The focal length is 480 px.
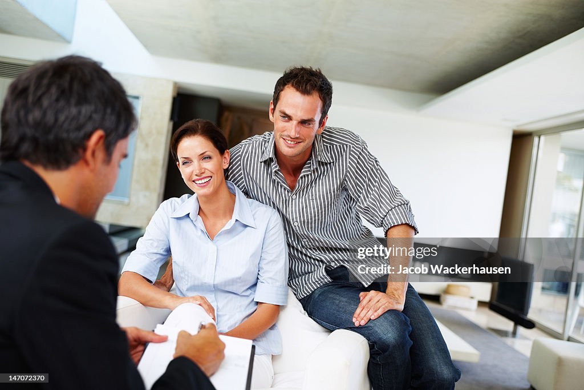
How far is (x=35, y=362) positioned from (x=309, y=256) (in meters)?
1.57

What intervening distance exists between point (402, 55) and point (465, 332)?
128 inches

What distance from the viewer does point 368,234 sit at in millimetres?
2434

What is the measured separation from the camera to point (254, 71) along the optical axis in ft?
23.5

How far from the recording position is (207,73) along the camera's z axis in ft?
23.4

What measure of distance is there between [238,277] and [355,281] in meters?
0.59

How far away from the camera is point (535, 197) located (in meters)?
7.14

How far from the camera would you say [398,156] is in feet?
23.9

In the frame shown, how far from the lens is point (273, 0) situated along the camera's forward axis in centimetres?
435

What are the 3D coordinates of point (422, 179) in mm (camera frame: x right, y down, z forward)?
(1975, -242, 7285)

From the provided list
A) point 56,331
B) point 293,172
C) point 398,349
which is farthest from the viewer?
point 293,172

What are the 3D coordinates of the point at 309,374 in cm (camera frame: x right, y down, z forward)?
(6, 58, 157)

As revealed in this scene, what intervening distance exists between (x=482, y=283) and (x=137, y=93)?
596cm

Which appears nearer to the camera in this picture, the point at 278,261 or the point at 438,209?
the point at 278,261

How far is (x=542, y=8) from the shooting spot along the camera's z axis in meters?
3.82

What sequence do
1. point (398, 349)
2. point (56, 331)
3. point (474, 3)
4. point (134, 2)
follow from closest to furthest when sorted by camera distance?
point (56, 331) → point (398, 349) → point (474, 3) → point (134, 2)

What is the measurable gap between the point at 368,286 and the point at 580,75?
3236 millimetres

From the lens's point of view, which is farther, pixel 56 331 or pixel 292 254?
pixel 292 254

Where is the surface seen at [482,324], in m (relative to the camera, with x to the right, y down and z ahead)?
(2.44, 1.65, 6.16)

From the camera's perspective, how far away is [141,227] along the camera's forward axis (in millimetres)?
7578

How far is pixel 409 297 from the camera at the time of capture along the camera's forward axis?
2188mm

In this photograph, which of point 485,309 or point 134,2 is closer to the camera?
point 134,2

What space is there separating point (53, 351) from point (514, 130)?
7767mm
